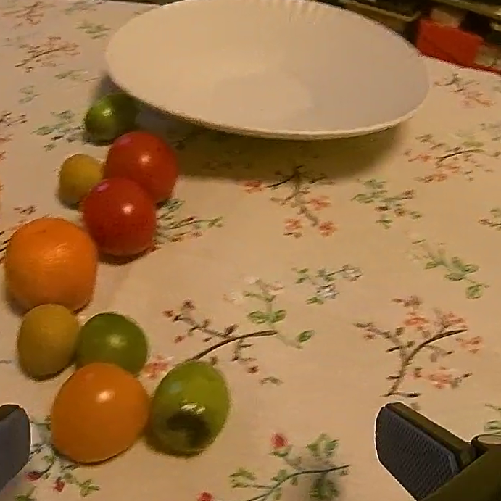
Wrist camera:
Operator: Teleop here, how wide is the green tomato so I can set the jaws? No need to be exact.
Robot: 0.03 meters
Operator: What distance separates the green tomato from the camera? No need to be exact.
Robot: 0.18 meters
